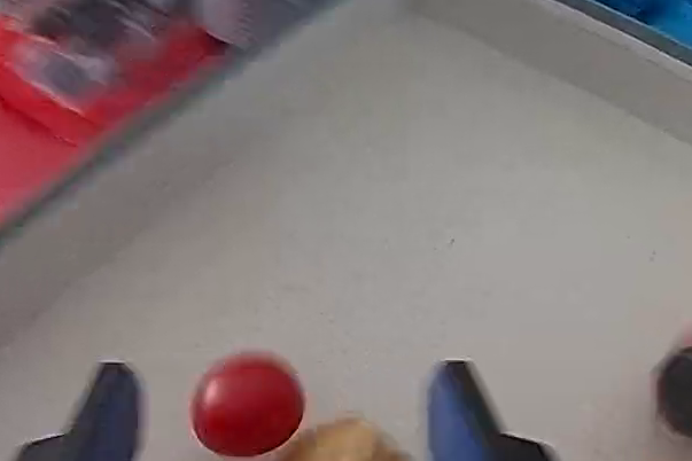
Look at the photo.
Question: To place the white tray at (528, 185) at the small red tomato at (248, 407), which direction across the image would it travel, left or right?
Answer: left

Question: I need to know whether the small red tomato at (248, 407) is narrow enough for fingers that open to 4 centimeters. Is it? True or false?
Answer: true

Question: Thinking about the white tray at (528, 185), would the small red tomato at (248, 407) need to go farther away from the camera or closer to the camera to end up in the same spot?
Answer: farther

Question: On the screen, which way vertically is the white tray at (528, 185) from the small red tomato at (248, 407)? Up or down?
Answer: up

